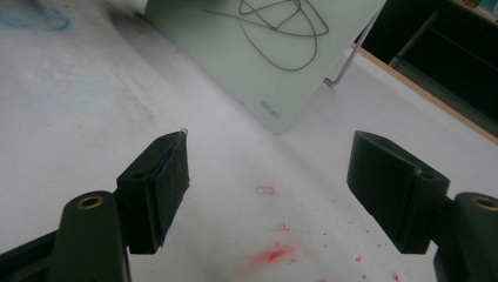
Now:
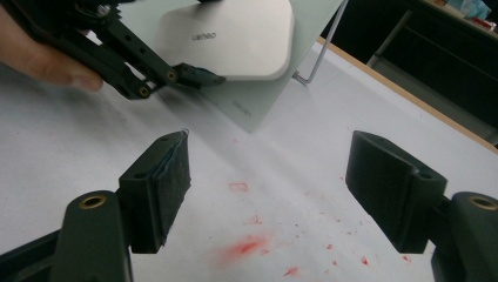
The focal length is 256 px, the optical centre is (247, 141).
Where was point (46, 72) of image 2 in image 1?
moved
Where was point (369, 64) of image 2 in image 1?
[391, 65]
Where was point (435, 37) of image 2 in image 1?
[462, 40]
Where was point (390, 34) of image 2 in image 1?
[413, 36]
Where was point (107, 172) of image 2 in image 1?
hidden
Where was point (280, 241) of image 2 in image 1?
[307, 250]
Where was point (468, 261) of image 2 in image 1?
on the gripper
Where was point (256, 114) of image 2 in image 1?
[284, 116]
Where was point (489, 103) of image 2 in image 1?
out of view
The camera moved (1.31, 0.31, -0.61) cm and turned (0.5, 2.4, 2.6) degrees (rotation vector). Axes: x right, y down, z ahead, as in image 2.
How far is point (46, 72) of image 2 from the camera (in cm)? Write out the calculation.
In image 1: it moved, so can't triangulate
Estimated depth ≈ 13.5 cm
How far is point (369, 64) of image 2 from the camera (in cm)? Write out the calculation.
In image 1: (391, 65)
Lens distortion: small
With the camera's turn undone = (391, 65) rotated by (-0.5, -2.4, -2.6) degrees = (373, 63)
Disparity in x = 373 - 369 = 4 px, too small to triangulate
Estimated depth ≈ 143.1 cm
